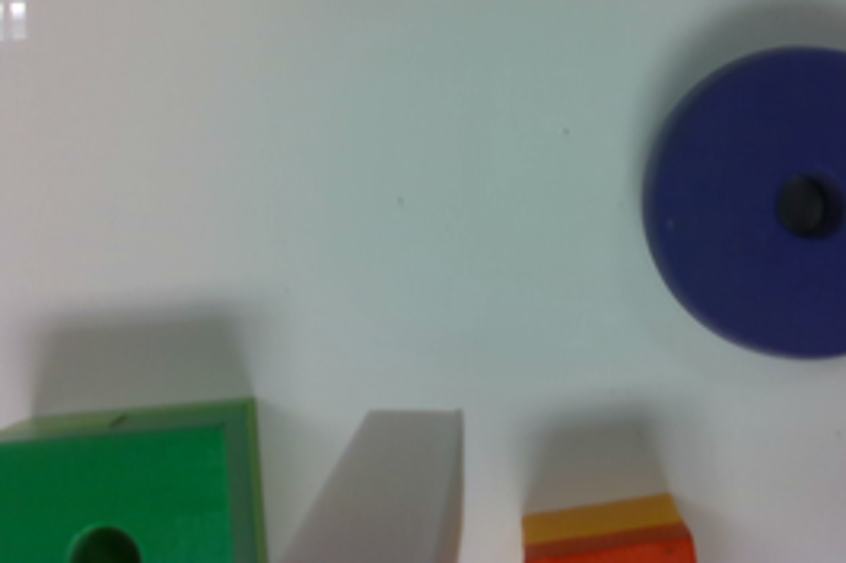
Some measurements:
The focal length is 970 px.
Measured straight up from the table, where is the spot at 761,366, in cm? 0
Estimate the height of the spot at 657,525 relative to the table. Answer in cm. 2
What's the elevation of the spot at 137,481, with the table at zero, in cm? 3
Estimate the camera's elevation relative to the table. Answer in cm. 26
